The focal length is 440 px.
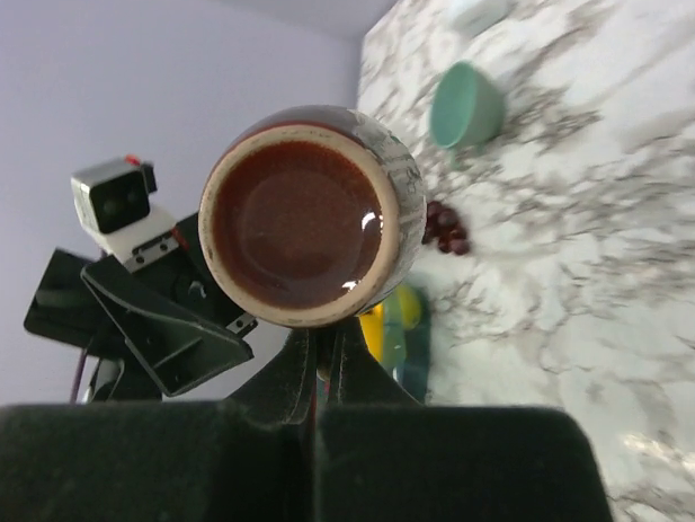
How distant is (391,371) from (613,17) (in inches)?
16.32

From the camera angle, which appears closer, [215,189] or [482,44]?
[215,189]

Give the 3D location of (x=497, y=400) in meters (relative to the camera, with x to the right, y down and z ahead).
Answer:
(0.159, 0.148, 0.464)

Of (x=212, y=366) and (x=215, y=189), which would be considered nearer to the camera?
(x=215, y=189)

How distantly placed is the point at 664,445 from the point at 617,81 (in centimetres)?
29.1

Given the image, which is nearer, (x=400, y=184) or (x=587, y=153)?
(x=400, y=184)

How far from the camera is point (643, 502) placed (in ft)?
1.046

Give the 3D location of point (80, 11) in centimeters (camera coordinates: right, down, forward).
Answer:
(-44.6, -41.6, 73.7)

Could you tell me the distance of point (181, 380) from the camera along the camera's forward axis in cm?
28.1

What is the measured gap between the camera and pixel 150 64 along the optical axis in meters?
0.779

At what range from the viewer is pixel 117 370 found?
38.0cm

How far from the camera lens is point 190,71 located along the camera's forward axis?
0.805m

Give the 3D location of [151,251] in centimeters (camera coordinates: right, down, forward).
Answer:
(-14.2, -0.7, 32.0)

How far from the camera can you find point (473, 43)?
0.563 m

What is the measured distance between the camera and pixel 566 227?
0.406m

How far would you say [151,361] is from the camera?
27.6 cm

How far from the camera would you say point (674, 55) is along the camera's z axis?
0.332 meters

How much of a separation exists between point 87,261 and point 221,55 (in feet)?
2.012

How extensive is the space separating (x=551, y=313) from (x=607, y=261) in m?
0.073

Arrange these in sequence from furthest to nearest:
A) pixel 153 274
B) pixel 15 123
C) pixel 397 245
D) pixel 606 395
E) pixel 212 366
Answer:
pixel 15 123, pixel 606 395, pixel 153 274, pixel 212 366, pixel 397 245

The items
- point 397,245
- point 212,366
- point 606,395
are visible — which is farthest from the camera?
point 606,395

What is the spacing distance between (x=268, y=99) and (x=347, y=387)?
0.861 meters

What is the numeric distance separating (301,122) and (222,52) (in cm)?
84.3
